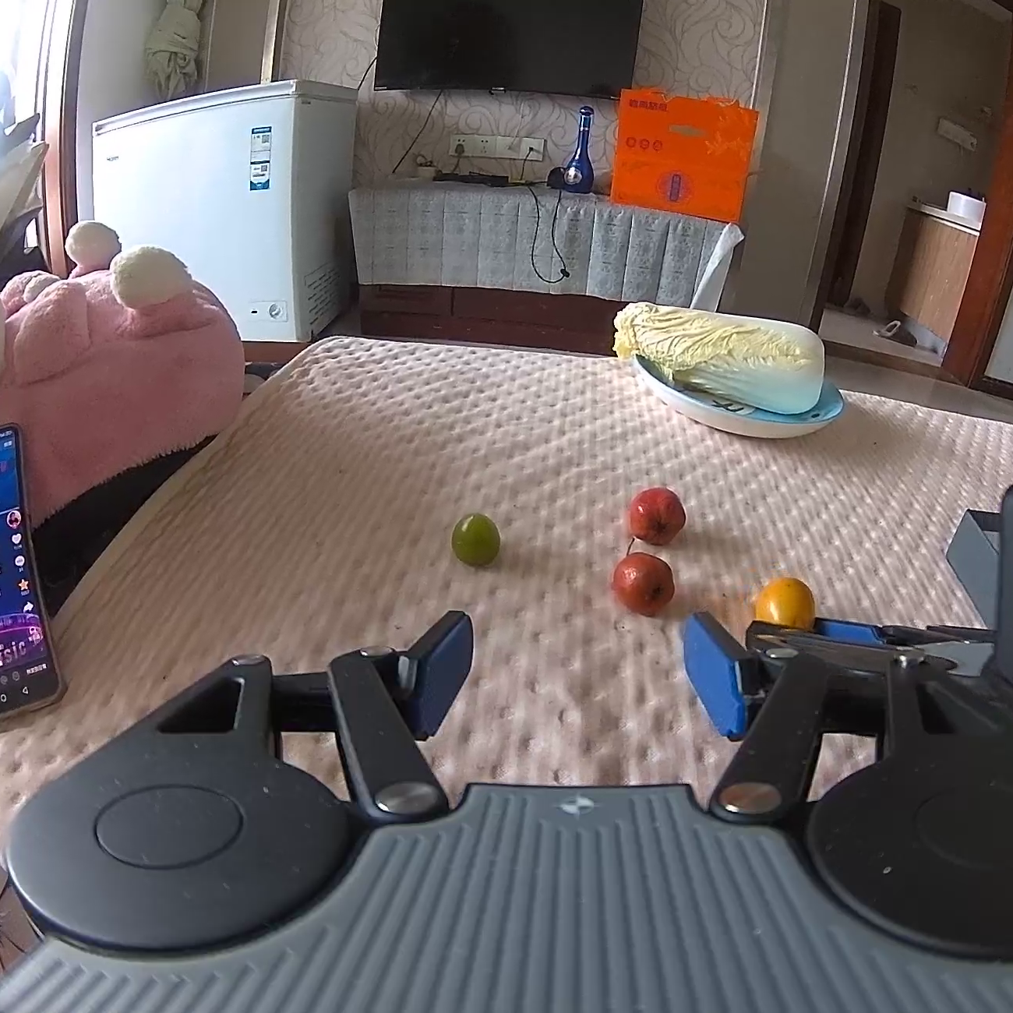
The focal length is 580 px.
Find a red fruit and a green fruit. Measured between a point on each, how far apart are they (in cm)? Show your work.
Red fruit: at (644, 585), depth: about 28.8 cm
Green fruit: at (474, 536), depth: about 30.6 cm
Gap in the image plane: about 9.1 cm
Depth gap = 30.6 - 28.8 = 1.8 cm
Total distance = sqrt(gap in the image plane^2 + depth gap^2) = sqrt(9.1^2 + 1.8^2) = 9.3 cm
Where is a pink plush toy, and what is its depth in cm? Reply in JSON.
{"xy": [115, 367], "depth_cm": 27.3}
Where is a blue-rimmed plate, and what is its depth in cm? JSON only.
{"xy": [718, 413], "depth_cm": 45.6}
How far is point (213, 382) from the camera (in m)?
0.34
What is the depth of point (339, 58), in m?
1.60
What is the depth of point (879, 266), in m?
3.17
